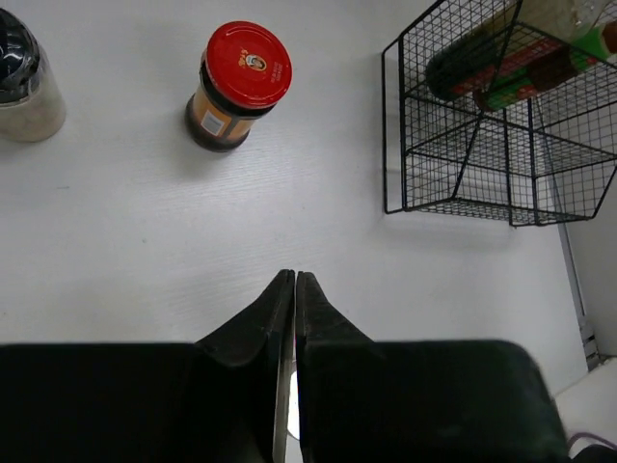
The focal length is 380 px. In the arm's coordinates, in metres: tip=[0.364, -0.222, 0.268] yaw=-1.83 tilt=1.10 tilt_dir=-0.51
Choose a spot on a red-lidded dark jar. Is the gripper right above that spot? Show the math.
Red-lidded dark jar: pixel (239, 87)
Spot straight below the gripper: (194, 288)
Gap right in the image: about 0.005 m
Gap up in the image: about 0.143 m
Image right, in the arm's axes = (cos(yaw), sin(yaw)) = (cos(-1.83), sin(-1.83)) = (-0.256, -0.967)
Image up, in the arm's axes = (-sin(yaw), cos(yaw)) = (0.967, -0.256)
Move = gap right * image right + gap up * image up = 0.005 * (-0.256, -0.967) + 0.143 * (0.967, -0.256) = (0.137, -0.041) m
Goal = tip + move = (0.364, -0.222) + (0.137, -0.041) = (0.501, -0.263) m
Length of the move = sqrt(0.137^2 + (-0.041)^2) = 0.143 m
Lined up (within 0.02 m)? 0.143 >= 0.02, so no
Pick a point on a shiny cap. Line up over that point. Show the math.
Shiny cap: pixel (24, 87)
Spot straight below the gripper: (194, 288)
Gap right in the image: about -0.130 m
Gap up in the image: about 0.130 m
Image right, in the arm's axes = (cos(yaw), sin(yaw)) = (cos(-1.83), sin(-1.83)) = (-0.256, -0.967)
Image up, in the arm's axes = (-sin(yaw), cos(yaw)) = (0.967, -0.256)
Move = gap right * image right + gap up * image up = -0.130 * (-0.256, -0.967) + 0.130 * (0.967, -0.256) = (0.159, 0.092) m
Goal = tip + move = (0.364, -0.222) + (0.159, 0.092) = (0.523, -0.130) m
Length of the move = sqrt(0.159^2 + 0.092^2) = 0.184 m
Lined up already (within 0.02 m)? 0.184 >= 0.02, so no
